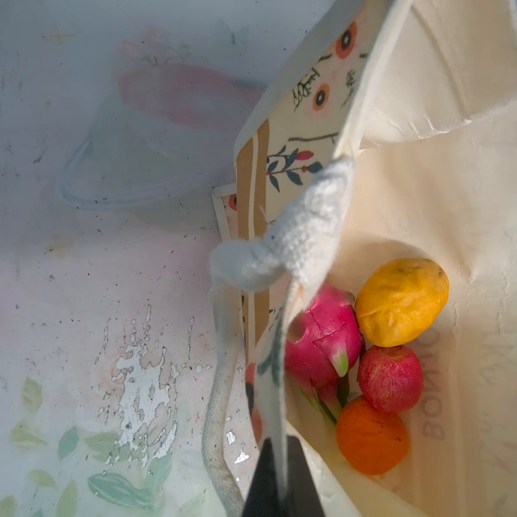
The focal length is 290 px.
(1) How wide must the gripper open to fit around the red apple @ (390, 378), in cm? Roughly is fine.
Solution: 5 centimetres
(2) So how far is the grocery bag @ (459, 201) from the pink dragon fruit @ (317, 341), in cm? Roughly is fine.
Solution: 15 centimetres
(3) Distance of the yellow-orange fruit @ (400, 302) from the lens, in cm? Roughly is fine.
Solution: 23 centimetres
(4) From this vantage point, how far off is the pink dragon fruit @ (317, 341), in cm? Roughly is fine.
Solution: 23 centimetres
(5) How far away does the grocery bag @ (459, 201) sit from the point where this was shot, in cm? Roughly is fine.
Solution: 23 centimetres
